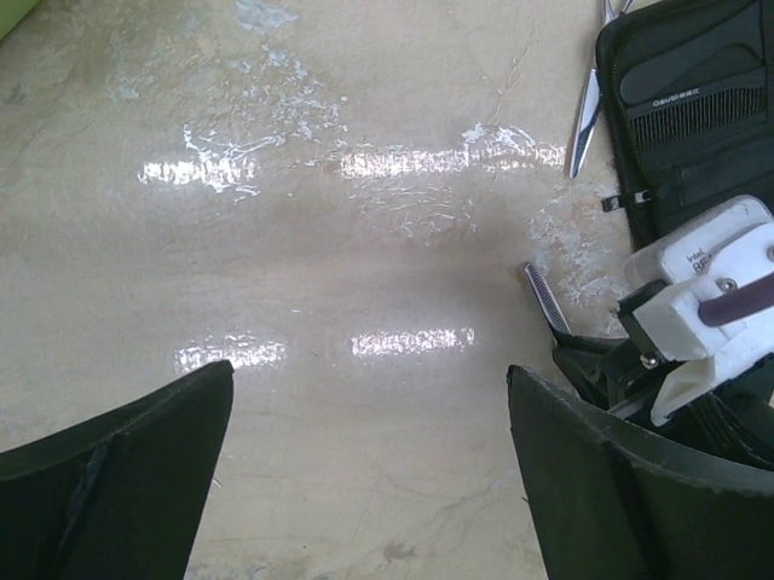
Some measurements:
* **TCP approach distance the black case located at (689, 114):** 188 mm
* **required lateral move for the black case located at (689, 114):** right
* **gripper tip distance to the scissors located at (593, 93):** 235 mm
